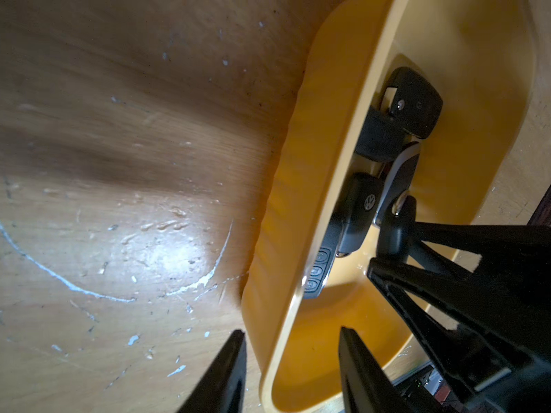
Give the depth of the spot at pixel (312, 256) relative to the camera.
~9.5cm
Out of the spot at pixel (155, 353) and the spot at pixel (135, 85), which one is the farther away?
The spot at pixel (155, 353)
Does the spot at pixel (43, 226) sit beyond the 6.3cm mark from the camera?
Yes
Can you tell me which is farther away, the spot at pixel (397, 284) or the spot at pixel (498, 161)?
The spot at pixel (498, 161)
